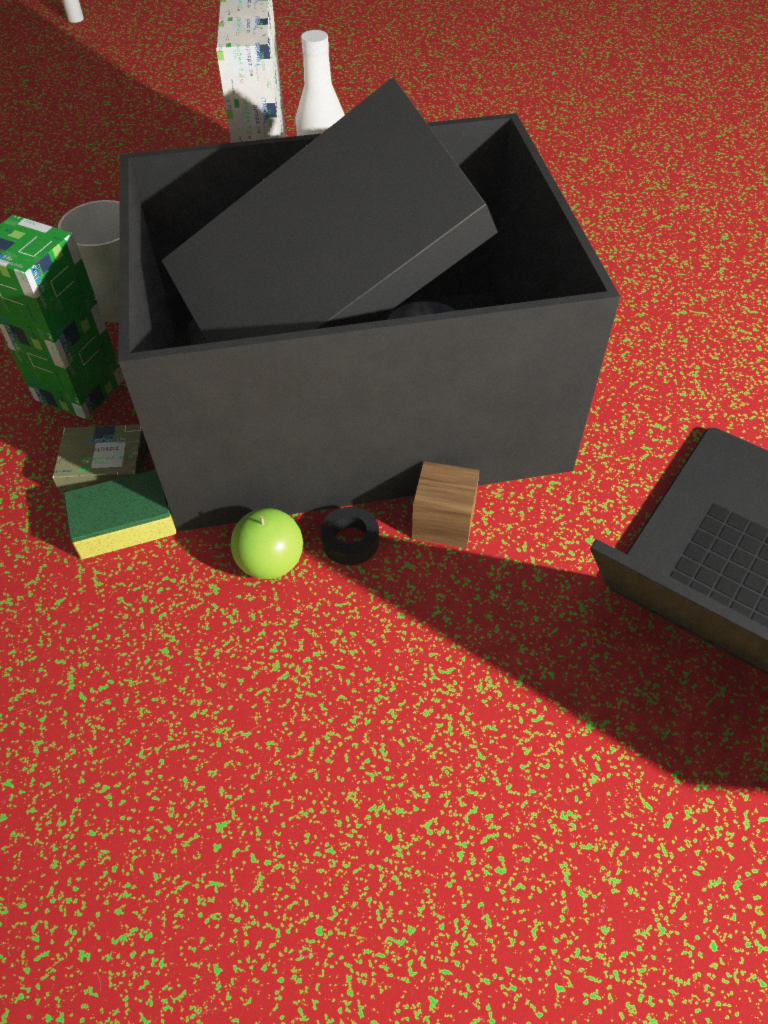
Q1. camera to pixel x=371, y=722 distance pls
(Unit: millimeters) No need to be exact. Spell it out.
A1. six hundred eighty-five millimetres

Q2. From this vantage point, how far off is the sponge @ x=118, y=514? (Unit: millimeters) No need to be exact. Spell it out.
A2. seven hundred seventy-four millimetres

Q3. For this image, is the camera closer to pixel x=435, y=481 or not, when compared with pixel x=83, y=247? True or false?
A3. true

